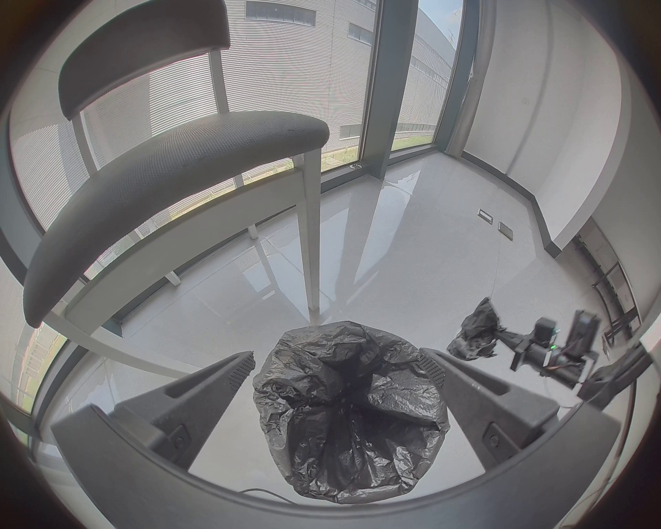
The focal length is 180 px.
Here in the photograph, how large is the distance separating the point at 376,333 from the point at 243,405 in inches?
14.81

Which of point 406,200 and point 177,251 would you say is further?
point 406,200

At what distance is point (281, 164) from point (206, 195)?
13.35 inches

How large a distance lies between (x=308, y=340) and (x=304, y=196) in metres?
0.187

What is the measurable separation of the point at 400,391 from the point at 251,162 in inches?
12.29

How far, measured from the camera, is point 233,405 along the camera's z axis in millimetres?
328

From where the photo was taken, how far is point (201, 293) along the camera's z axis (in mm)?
495

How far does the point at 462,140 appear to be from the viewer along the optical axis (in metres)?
1.467

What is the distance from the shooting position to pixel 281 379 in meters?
0.183

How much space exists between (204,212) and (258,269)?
0.452 meters

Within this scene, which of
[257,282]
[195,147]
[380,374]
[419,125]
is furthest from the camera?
[419,125]

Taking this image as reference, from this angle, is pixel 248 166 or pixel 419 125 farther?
pixel 419 125

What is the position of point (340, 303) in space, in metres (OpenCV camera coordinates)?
(0.029, 0.111, 0.520)

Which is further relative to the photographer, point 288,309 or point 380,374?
point 288,309

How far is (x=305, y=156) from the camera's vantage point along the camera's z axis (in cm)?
17.4

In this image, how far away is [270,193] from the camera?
0.178 meters

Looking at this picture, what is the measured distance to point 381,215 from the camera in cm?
79.5

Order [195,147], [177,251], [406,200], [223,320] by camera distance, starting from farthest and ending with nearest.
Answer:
[406,200]
[223,320]
[177,251]
[195,147]

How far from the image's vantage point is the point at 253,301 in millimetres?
500

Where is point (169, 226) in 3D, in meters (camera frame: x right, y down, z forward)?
(-0.144, -0.035, 0.123)

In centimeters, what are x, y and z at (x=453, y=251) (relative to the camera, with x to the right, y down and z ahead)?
(54.2, -6.2, 68.6)

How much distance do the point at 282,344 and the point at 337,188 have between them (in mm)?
860

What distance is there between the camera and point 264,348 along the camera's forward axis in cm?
42.6
